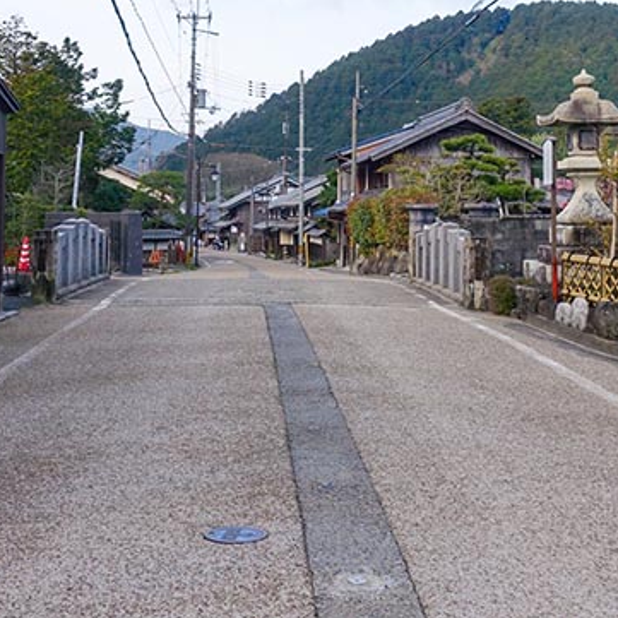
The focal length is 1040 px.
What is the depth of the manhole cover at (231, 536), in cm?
499.8
